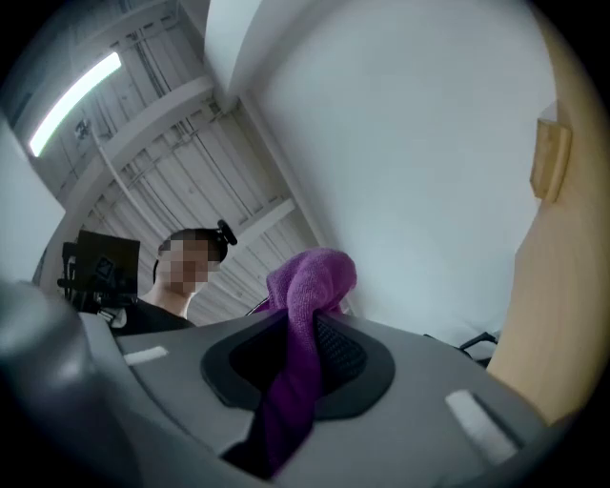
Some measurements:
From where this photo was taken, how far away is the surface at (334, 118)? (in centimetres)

approximately 63.0 cm

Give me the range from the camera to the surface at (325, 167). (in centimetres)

approximately 95.3 cm

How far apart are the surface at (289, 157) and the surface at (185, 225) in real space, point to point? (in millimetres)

approximately 1240 mm

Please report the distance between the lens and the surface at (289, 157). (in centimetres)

approximately 120.0 cm

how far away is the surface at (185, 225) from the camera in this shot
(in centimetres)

approximately 123.6 cm

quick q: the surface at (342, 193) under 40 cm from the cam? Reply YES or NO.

NO

